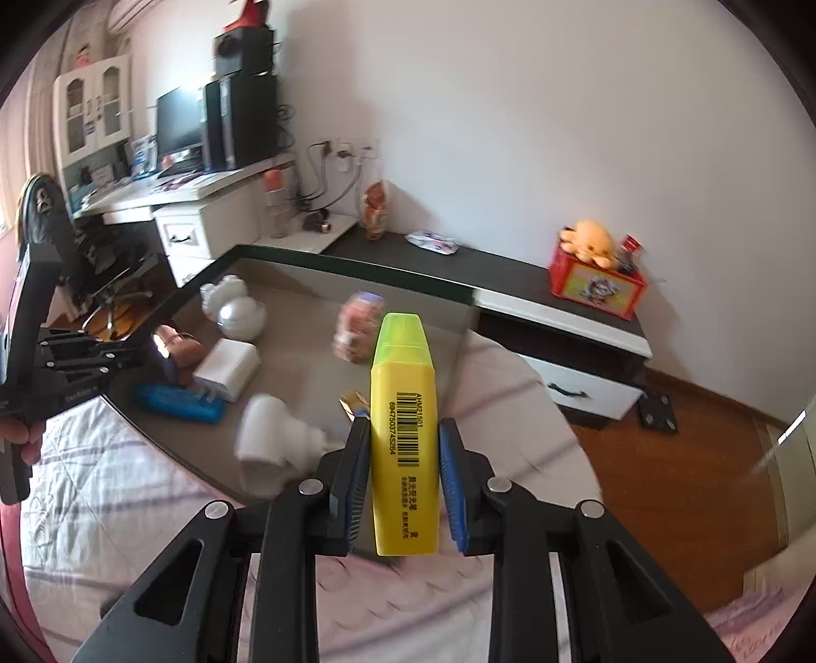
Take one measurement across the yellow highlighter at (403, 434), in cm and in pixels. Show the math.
Real size ≈ 2.3 cm
Edge pixels: (371, 435), (437, 433)
Apparent size = √((437 - 371)² + (435 - 433)²) = 66 px
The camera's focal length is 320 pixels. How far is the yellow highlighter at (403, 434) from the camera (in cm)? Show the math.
Depth = focal length × real size / apparent size = 320 × 2.3 / 66 = 11.2 cm
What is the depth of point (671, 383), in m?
1.210
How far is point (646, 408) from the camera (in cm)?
111.7
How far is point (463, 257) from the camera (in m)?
1.109
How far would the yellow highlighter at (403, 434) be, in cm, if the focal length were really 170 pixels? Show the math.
Depth = focal length × real size / apparent size = 170 × 2.3 / 66 = 5.9 cm
